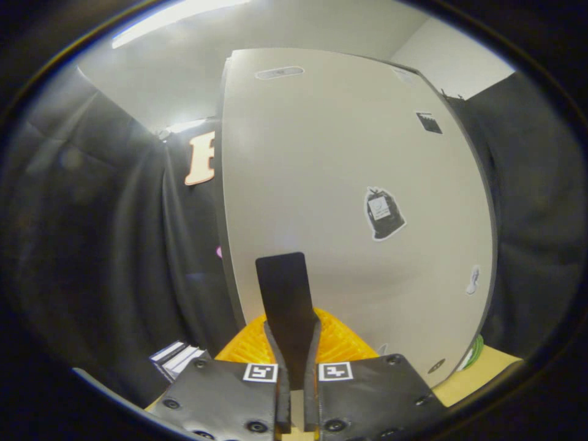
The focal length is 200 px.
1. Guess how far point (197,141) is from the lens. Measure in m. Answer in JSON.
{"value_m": 0.779}
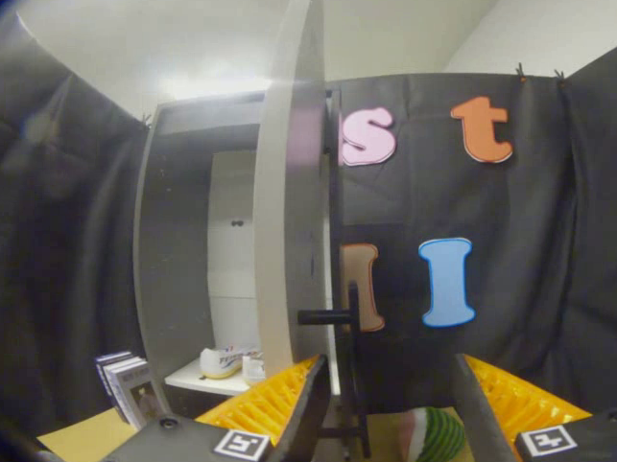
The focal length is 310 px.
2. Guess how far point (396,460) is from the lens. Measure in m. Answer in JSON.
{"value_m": 0.547}
